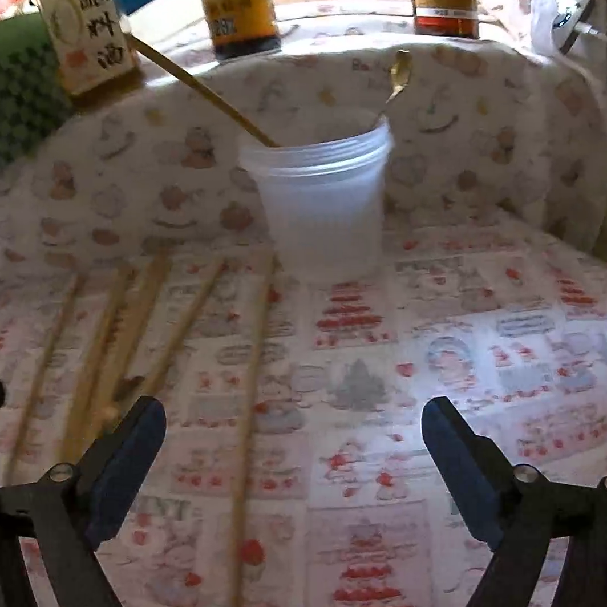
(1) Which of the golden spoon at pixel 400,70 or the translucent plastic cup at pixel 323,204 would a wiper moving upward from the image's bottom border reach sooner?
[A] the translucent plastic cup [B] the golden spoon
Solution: [A] the translucent plastic cup
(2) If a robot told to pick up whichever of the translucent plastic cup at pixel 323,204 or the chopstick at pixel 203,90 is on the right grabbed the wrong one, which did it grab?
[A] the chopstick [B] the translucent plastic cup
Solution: [A] the chopstick
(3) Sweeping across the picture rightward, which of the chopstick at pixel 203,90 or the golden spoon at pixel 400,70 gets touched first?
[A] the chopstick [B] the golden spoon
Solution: [A] the chopstick
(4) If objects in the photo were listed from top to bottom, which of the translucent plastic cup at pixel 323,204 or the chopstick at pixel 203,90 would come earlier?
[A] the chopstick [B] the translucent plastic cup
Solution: [A] the chopstick
